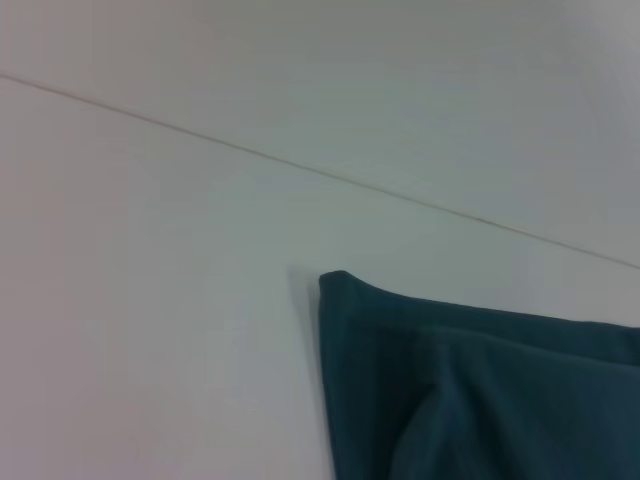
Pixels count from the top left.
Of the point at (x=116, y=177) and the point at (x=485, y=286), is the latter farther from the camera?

yep

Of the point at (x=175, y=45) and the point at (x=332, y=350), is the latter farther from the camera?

nope

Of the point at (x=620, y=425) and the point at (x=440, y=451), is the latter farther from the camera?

nope

